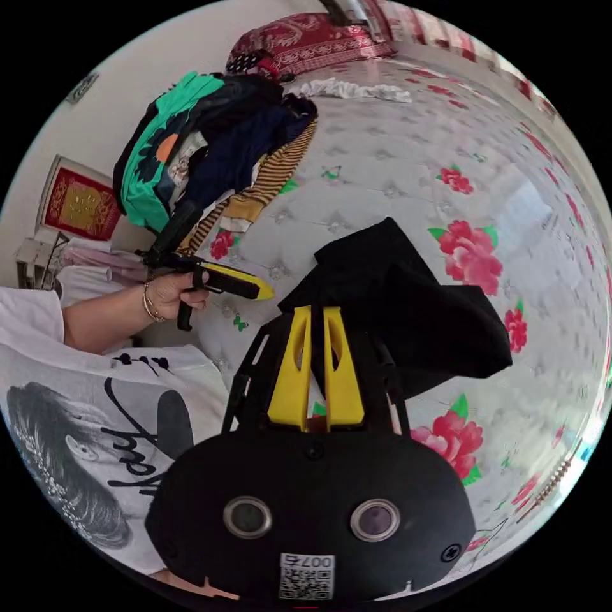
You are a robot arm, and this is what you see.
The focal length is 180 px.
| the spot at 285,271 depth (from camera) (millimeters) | 352 |
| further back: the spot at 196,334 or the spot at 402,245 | spot at 196,334 |
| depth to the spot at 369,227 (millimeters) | 307 |
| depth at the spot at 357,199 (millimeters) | 323 |
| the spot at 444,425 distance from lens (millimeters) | 228 |
